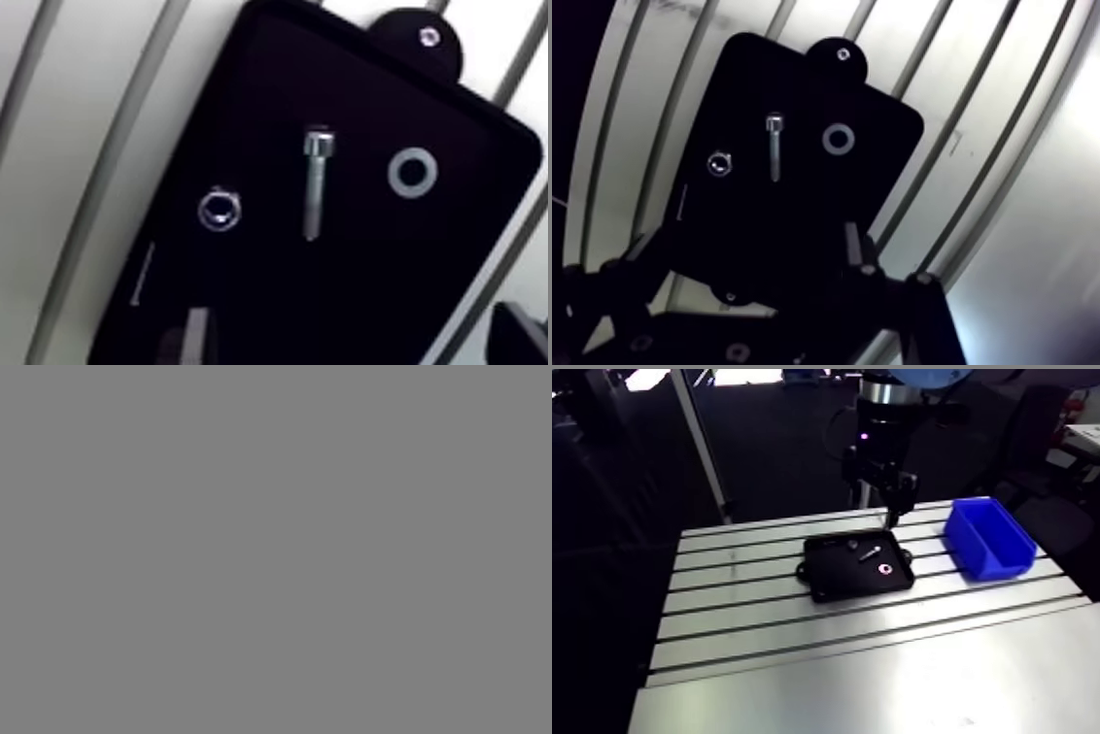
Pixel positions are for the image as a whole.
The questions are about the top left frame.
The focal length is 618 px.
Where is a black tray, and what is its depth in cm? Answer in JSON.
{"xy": [405, 271], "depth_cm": 28.5}
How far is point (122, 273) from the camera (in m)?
0.277
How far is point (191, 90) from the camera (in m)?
0.255
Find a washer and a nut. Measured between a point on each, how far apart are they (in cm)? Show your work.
Washer: pixel (412, 171), depth ≈ 26.7 cm
Nut: pixel (218, 209), depth ≈ 26.6 cm
Difference across the image ≈ 8.8 cm
Depth difference = 26.7 - 26.6 = 0.1 cm
Straight-line distance = √(difference across the image² + depth difference²) = √(8.8² + 0.1²) = 8.8 cm
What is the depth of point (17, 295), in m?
0.289
